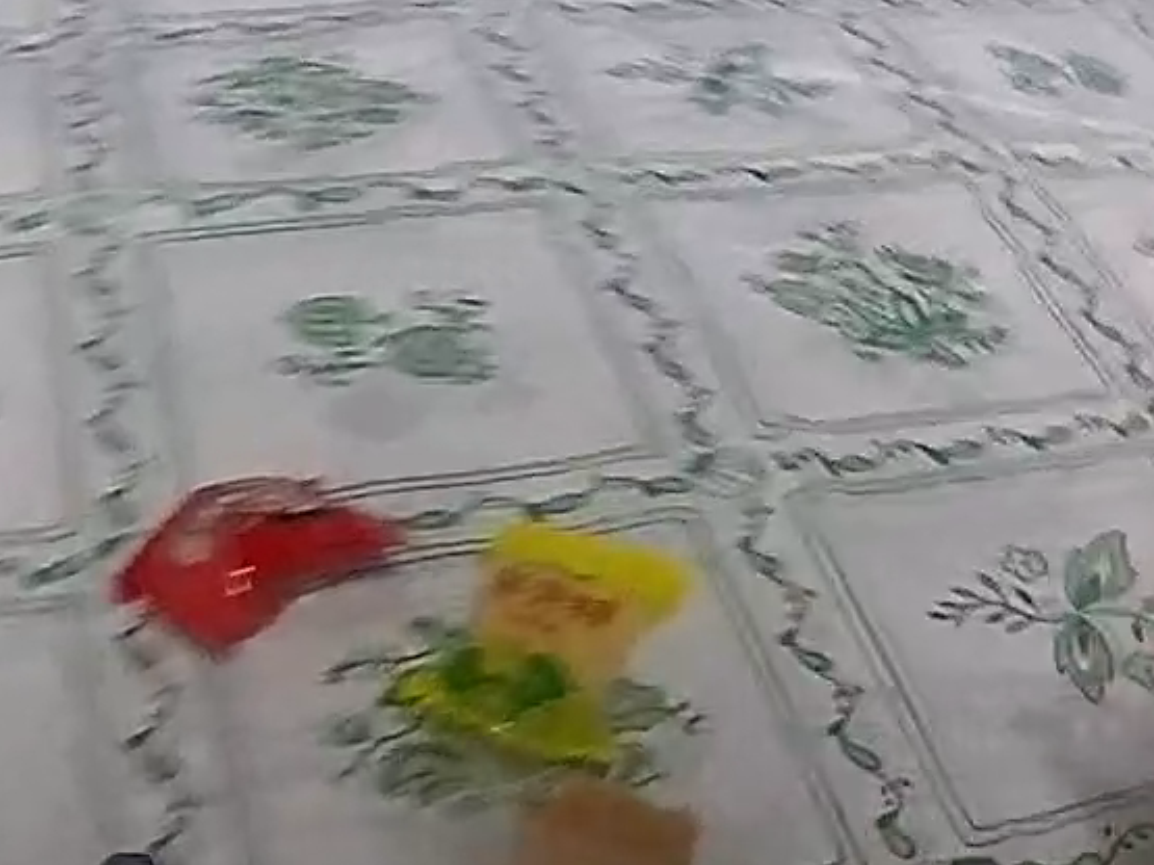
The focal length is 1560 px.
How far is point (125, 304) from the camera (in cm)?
28.1
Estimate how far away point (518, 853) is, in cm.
20.2
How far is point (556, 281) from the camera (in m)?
0.30
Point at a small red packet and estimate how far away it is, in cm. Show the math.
Position in the image: (235, 554)
Opposite edges: (212, 484), (283, 608)
Size in the image = √((283 − 212)² + (608 − 484)²) = 143 px
Real size ≈ 2.2 cm
Distance = focal length × real size / size in the image = 1560 × 2.2 / 143 = 24.0 cm
